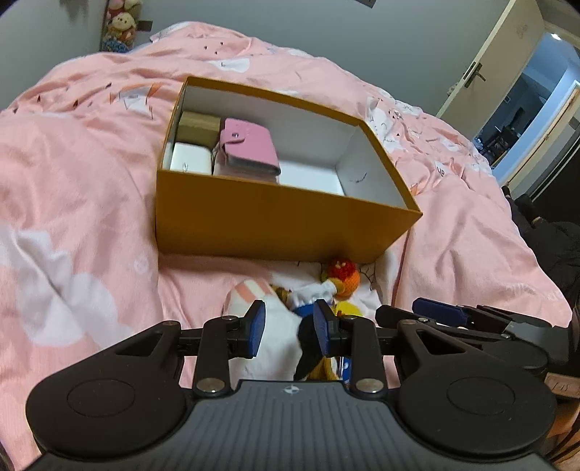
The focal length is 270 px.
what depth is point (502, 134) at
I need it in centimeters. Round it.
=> 327 cm
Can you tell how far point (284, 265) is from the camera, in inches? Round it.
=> 13 in
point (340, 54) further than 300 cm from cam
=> No
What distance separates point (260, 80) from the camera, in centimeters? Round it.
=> 50 cm
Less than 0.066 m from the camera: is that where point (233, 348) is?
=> No
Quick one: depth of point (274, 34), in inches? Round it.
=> 57 in
